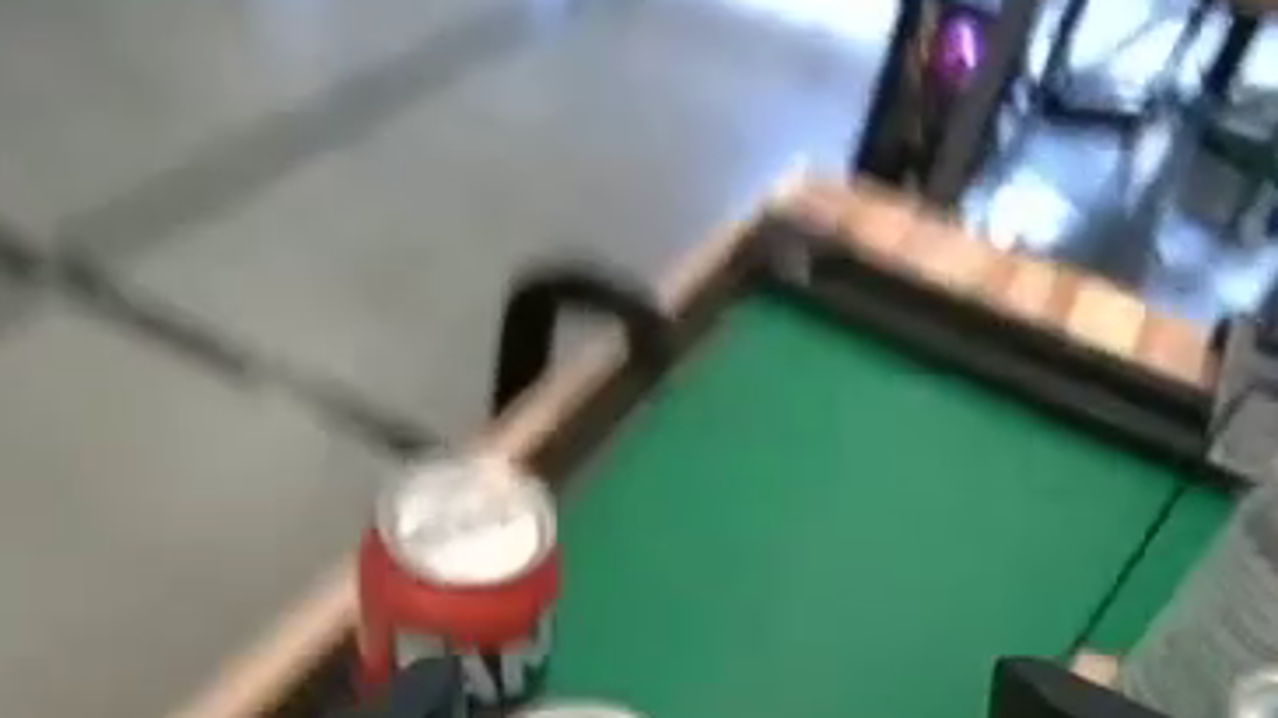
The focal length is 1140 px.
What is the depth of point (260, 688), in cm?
43.3
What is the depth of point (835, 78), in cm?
343.0
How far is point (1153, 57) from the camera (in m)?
3.26
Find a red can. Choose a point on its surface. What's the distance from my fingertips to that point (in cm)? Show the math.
Where the fingertips would meet: at (728, 709), depth ~ 11.0 cm
Red can: at (460, 541), depth ~ 34.9 cm
Forward = object depth - fingertip depth = 34.9 - 11.0 = 23.9 cm
Right of the fingertips ~ -6.0 cm
Down from the fingertips ~ -1.0 cm
Distance = sqrt(forward**2 + right**2 + down**2) = sqrt(23.9**2 + (-6.0)**2 + (-1.0)**2) = 24.7 cm
